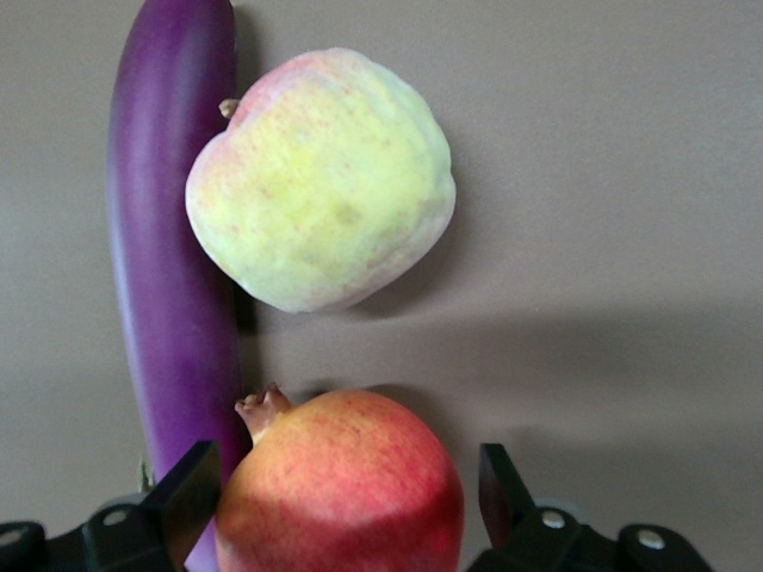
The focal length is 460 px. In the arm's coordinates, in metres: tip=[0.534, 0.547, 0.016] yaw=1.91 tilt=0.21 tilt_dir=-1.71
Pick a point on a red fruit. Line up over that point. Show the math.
Red fruit: pixel (347, 483)
Spot straight below the gripper: (354, 455)
Gap right in the picture ≈ 0.009 m
Gap up in the picture ≈ 0.010 m (measured parallel to the ground, though from here the point appears below the landing spot)
Picture right, in the arm's axes = (cos(yaw), sin(yaw)) = (cos(1.91), sin(1.91)) = (-0.333, 0.943)
Picture up, in the arm's axes = (-sin(yaw), cos(yaw)) = (-0.943, -0.333)
Move = gap right × picture right + gap up × picture up = 0.009 × (-0.333, 0.943) + 0.010 × (-0.943, -0.333) = (-0.012, 0.005) m
Goal = tip + move = (0.534, 0.547) + (-0.012, 0.005) = (0.522, 0.552) m
Length of the move = √((-0.012)² + 0.005²) = 0.013 m
Lined up to begin with (within 0.02 m)? 0.013 < 0.02, so yes
